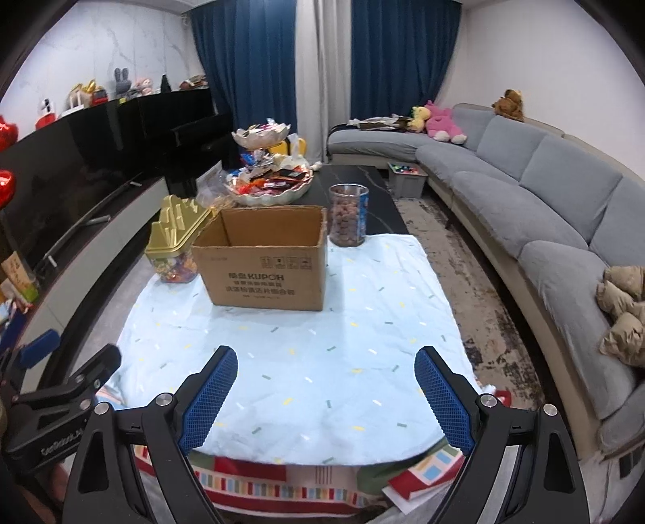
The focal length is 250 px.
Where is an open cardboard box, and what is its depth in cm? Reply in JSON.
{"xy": [265, 265], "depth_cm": 40.3}
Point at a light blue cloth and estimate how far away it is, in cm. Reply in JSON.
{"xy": [298, 362], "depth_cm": 39.2}
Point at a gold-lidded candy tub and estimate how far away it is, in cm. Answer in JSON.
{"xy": [175, 246], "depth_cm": 48.7}
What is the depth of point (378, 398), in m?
0.340
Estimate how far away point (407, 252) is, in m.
0.606
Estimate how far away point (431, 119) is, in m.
2.004
